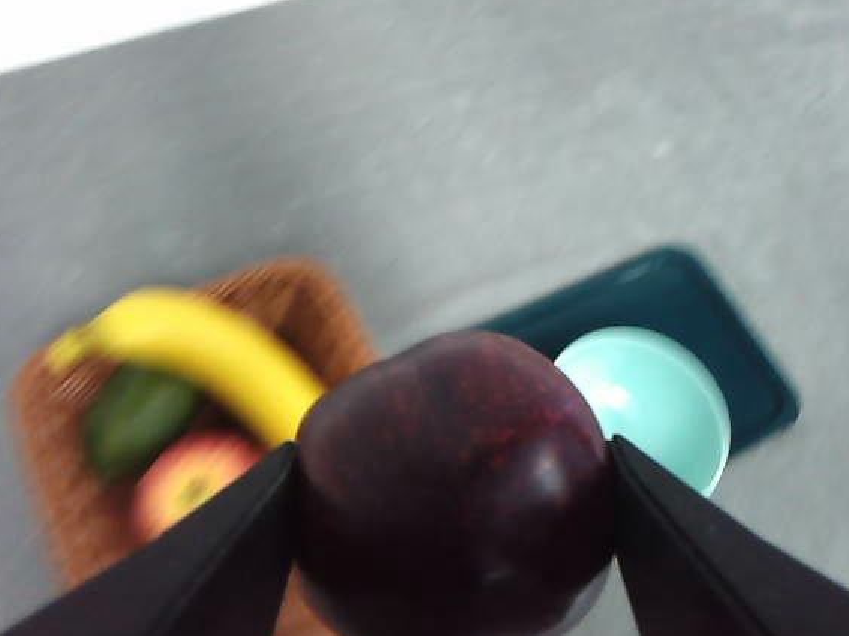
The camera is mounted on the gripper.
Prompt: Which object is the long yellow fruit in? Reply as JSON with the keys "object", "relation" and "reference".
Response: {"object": "banana", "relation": "in", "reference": "brown basket"}

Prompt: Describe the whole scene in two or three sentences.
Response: A gripper with dark fingers holds a round, dark maroon fruit close to the camera above a grey surface. On the left, a brown basket holds a banana, a green item and a red and yellow apple. On the right, a light teal bowl sits on a dark teal tray.

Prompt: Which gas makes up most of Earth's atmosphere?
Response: Nitrogen

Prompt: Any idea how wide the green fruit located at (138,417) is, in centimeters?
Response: 6.6 cm.

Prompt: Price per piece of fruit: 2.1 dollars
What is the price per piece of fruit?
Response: 2.1 dollars

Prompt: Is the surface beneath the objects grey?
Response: Yes, it's grey.

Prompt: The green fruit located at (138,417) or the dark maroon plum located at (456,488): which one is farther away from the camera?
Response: The green fruit.

